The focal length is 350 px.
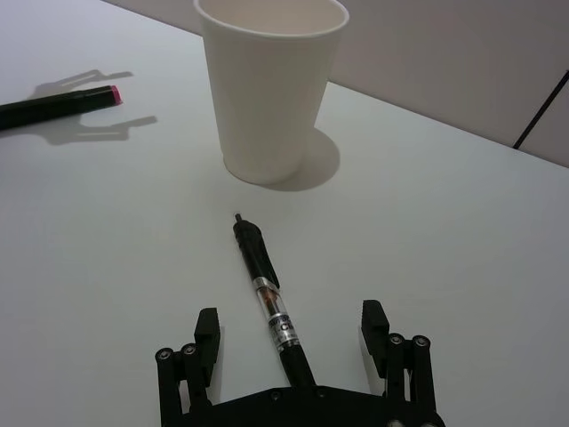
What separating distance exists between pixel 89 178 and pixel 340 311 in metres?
0.21

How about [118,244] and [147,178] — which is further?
[147,178]

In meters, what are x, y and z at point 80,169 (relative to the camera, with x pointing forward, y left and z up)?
(0.270, 0.157, 0.035)

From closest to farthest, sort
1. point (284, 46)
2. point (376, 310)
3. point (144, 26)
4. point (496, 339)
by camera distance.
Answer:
point (376, 310) → point (284, 46) → point (496, 339) → point (144, 26)

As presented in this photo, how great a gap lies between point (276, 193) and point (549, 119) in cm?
25.2

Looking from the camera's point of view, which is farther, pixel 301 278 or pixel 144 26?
pixel 144 26

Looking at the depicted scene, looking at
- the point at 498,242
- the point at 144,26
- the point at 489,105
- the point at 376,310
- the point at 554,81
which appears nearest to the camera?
the point at 376,310

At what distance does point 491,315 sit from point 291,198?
15.6 centimetres

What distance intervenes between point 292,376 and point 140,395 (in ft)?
0.25

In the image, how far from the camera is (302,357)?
0.18 meters

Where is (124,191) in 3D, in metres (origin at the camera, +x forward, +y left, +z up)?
(0.262, 0.119, 0.017)

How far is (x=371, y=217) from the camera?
26.6 cm

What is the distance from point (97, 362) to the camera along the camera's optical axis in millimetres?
178

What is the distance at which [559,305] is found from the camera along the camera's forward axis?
0.750ft

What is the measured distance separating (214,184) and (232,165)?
0.02m

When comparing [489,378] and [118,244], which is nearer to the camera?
[489,378]

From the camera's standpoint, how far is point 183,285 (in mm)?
219

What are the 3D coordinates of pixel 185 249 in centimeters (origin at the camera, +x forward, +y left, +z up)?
(23.7, 6.6, -2.4)

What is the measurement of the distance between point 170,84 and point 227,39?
0.20 meters

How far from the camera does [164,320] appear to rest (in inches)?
7.91

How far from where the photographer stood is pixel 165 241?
23.9cm

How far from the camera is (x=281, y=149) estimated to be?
248mm

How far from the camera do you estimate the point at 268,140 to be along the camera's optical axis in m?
0.24
